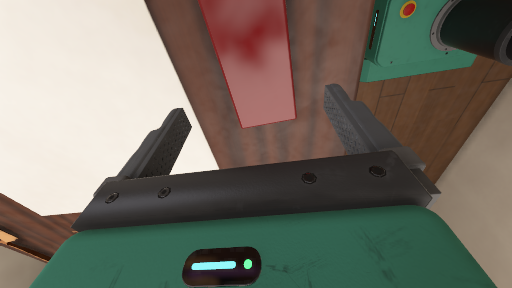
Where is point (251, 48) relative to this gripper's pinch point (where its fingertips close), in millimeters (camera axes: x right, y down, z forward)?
(-3, -84, 71)

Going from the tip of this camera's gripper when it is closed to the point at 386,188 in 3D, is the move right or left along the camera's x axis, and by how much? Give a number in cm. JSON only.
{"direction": "right", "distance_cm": 4.0}

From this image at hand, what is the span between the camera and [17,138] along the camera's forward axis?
0.32 m

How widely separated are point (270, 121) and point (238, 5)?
150mm

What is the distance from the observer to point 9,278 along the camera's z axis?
137.1 cm

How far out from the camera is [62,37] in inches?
8.65

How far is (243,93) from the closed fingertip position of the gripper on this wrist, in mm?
116

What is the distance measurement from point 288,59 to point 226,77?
8.2 cm

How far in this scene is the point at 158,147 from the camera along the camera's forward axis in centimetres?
11.4

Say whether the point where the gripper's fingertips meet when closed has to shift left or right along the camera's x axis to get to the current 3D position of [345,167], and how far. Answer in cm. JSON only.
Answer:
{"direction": "right", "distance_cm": 3.2}

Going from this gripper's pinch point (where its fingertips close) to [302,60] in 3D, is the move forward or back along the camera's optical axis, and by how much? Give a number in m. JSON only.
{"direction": "forward", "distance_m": 0.087}

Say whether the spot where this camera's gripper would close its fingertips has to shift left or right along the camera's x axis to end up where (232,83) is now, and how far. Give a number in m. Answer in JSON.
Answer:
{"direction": "left", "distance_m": 0.029}

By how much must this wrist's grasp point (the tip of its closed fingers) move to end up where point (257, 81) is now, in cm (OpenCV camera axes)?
(0.5, -5.4, 9.7)

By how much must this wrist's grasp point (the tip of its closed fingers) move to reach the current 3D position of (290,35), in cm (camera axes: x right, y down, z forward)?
(4.3, -9.9, 6.9)

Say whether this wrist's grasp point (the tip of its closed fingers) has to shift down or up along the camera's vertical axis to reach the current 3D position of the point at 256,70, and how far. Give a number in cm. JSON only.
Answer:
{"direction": "up", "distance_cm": 6.5}

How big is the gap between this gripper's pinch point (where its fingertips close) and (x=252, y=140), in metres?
0.17

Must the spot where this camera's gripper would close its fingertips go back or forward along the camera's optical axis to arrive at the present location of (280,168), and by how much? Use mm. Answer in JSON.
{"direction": "back", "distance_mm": 85}

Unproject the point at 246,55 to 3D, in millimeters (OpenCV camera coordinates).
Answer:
(-12, -108, 226)

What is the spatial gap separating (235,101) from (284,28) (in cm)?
10.9

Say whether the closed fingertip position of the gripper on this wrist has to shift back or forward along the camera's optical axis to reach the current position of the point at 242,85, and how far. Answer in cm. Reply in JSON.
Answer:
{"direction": "forward", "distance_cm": 10.0}
